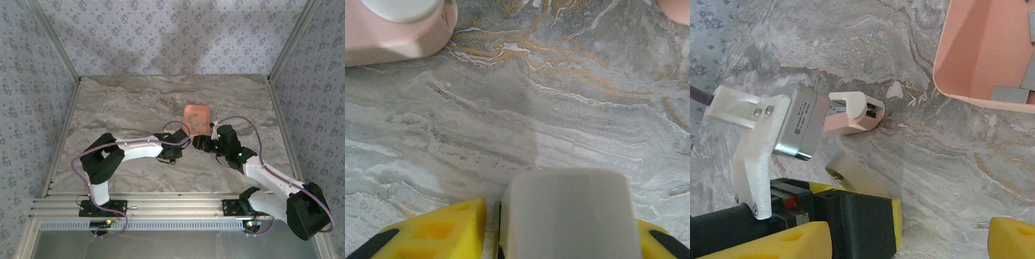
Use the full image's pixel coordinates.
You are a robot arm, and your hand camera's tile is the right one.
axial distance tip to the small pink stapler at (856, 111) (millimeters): 176
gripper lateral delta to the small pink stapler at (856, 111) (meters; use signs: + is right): -0.045
